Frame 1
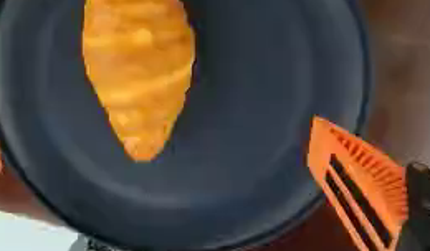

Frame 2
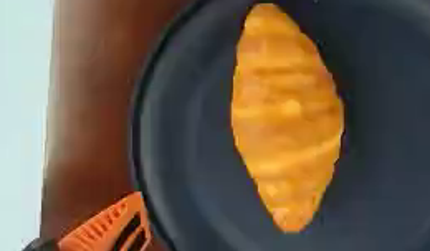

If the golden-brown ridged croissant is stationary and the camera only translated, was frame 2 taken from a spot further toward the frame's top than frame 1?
yes
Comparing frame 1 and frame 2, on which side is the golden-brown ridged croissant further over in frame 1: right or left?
left
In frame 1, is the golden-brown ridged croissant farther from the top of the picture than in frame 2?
no
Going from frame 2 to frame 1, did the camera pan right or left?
right
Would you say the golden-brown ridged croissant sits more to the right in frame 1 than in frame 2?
no
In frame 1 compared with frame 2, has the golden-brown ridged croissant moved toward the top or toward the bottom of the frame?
toward the top
